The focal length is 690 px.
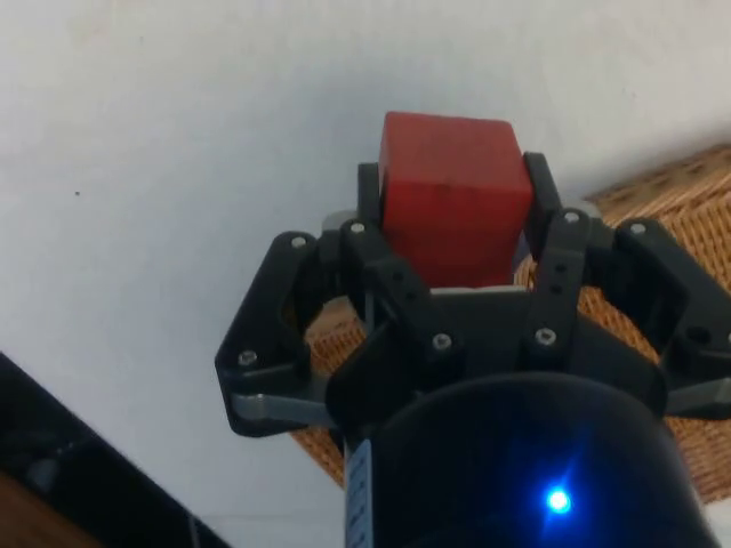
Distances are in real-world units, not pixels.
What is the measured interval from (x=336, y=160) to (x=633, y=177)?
18.2 centimetres

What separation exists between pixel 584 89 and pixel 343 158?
14.5 cm

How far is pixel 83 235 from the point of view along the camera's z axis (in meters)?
0.48

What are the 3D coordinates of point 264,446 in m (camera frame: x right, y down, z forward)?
(-0.095, 0.147, 0.637)

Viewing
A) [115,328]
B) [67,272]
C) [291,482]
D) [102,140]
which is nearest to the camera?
[102,140]

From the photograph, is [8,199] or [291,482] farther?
[291,482]

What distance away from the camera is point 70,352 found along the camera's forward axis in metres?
0.57

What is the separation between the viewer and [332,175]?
1.443 feet

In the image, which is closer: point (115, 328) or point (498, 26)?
point (498, 26)

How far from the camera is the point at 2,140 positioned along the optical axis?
1.436ft

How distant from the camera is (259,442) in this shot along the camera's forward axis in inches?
24.94

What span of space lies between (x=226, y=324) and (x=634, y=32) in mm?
341

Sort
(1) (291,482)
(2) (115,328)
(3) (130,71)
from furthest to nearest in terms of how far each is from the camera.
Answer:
(1) (291,482) → (2) (115,328) → (3) (130,71)

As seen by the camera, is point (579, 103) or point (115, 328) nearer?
point (579, 103)

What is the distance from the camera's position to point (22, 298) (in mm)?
529

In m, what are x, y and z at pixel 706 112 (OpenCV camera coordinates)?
(0.191, -0.098, 0.396)

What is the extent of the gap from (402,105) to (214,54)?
11.0cm

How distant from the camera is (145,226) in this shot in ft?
1.56

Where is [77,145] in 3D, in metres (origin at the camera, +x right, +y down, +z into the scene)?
(-0.181, -0.088, 0.436)

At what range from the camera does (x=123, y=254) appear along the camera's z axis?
493mm

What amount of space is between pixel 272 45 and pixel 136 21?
74 millimetres

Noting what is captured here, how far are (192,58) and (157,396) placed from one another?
31.2cm

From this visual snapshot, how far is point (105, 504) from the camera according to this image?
1516mm
